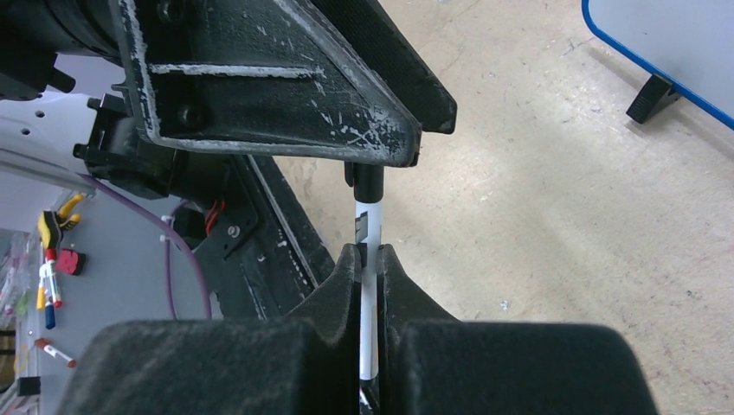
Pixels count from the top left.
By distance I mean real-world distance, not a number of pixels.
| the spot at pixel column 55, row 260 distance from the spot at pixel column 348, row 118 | 0.796m |
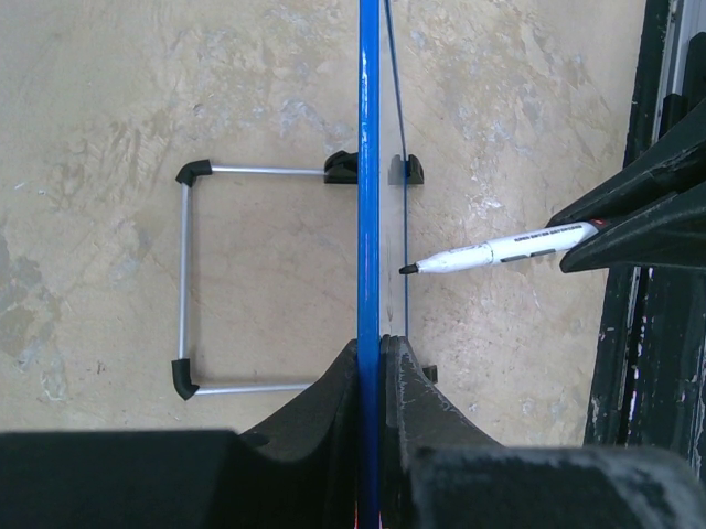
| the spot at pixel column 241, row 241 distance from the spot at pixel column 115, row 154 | 0.101m |
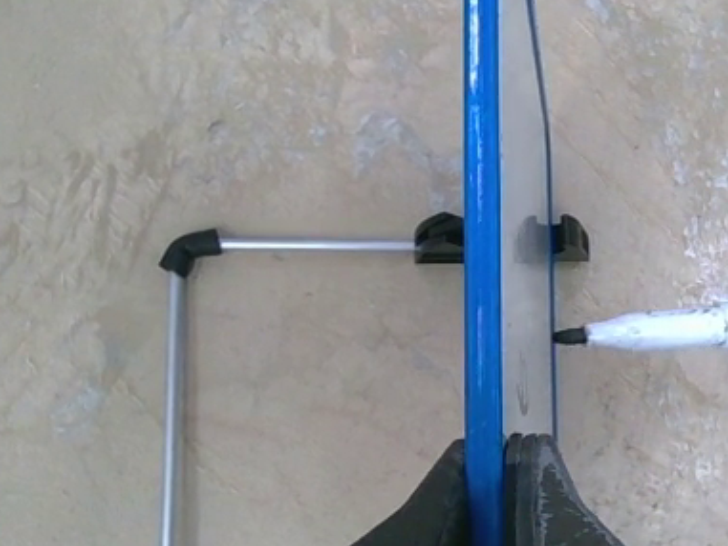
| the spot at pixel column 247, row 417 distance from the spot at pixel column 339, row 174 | 0.107m |
